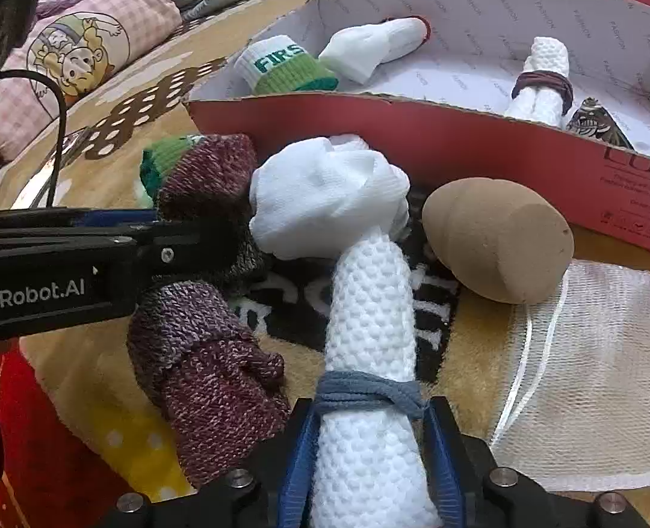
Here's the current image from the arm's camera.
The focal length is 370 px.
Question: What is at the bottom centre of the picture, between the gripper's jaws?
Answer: It is a rolled-up white textured cloth with a grey-blue band around it.

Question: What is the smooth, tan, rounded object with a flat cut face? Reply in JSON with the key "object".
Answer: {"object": "egg-shaped makeup sponge"}

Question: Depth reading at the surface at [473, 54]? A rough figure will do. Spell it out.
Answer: Nine inches

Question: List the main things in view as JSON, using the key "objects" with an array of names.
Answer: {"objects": ["robot gripper", "white textured cloth roll with a band", "bunched white cloth", "tan egg-shaped sponge", "maroon knitted bundles", "red and white open box", "green and white rolled cloth", "mesh drawstring bag", "patterned blanket", "pink checked fabric with a cartoon print"]}

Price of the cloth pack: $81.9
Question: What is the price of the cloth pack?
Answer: The cloth pack costs $81.9.

